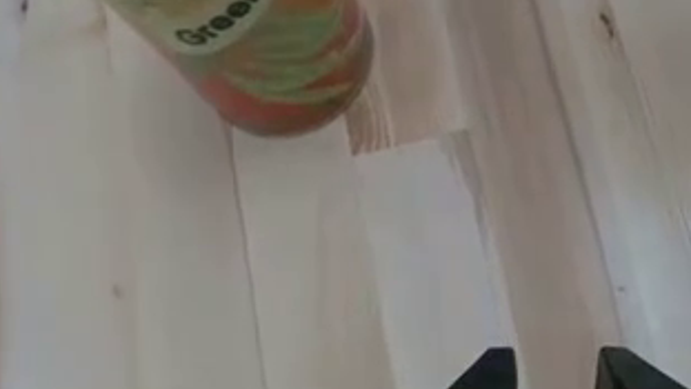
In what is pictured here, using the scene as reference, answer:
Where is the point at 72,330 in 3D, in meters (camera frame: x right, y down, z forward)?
(-0.095, 0.049, 0.276)

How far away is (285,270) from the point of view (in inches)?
10.30

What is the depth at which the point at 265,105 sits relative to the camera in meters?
0.253

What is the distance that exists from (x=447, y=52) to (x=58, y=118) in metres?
0.151

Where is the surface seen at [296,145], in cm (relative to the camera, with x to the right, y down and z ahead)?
(-1.6, -1.7, 27.6)

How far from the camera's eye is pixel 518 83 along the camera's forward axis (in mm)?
261

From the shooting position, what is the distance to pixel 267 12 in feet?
0.701

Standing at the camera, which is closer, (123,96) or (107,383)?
(107,383)

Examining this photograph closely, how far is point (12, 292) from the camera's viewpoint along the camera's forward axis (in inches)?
11.29

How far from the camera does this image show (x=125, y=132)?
11.67 inches

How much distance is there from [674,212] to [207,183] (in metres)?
0.168

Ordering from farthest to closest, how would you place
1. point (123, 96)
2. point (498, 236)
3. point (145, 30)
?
point (123, 96) → point (498, 236) → point (145, 30)

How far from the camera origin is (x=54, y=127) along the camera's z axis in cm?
30.5

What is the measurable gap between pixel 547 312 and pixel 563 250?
0.87 inches

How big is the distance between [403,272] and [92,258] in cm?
11.5

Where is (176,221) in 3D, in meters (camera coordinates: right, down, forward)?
(-0.059, 0.010, 0.279)

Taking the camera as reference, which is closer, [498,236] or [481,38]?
[498,236]

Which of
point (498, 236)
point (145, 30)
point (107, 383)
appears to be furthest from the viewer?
point (107, 383)

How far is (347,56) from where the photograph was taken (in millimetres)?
258

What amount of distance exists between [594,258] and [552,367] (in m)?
0.040

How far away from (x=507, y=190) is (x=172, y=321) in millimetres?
126

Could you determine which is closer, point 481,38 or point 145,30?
point 145,30

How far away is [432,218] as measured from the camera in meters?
0.253
